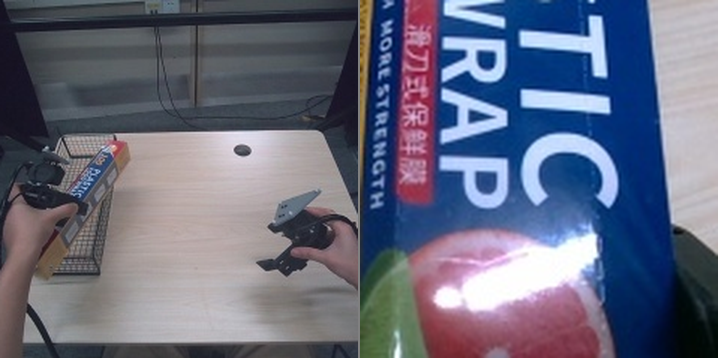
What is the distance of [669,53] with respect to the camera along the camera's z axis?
300mm

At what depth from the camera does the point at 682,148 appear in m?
0.289

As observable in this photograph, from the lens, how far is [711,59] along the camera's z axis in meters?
0.304

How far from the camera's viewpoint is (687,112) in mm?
294

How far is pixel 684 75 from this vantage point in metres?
0.299

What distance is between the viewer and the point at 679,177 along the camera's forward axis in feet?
0.934

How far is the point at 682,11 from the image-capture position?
1.007 ft
